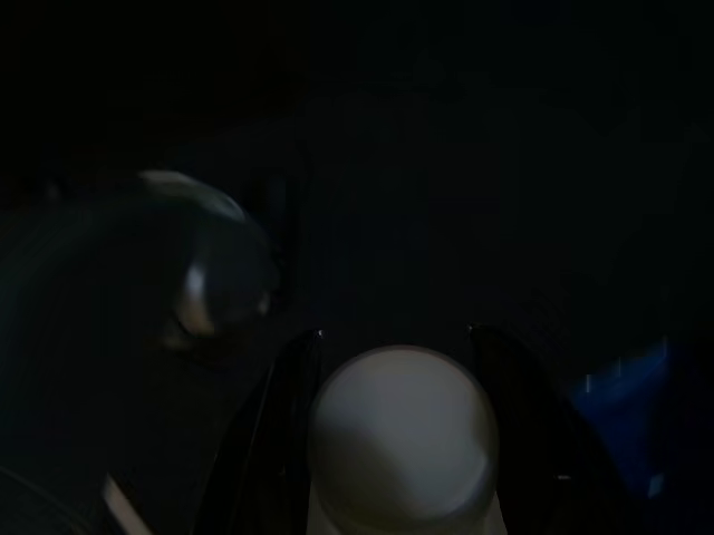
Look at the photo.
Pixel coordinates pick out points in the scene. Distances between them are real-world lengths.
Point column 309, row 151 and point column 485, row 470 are 21.5 in apart.
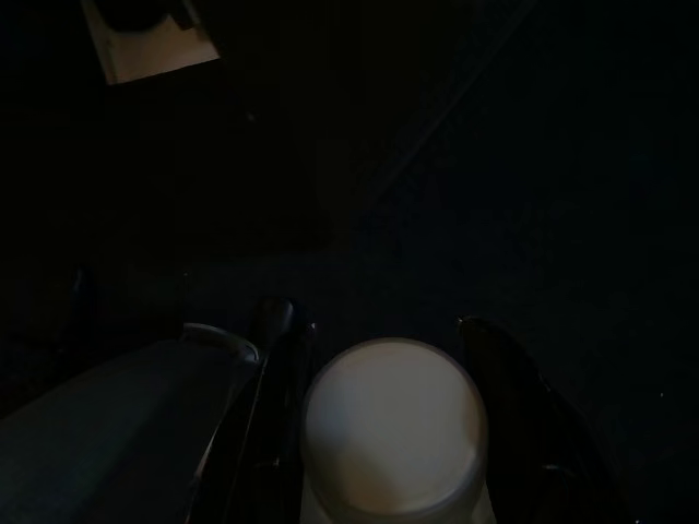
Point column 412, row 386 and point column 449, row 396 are 0.3 in apart.
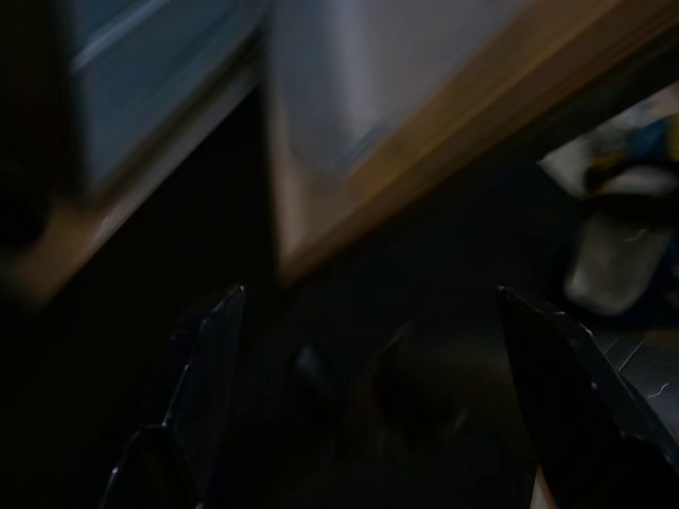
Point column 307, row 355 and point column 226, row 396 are 26.2 in apart.
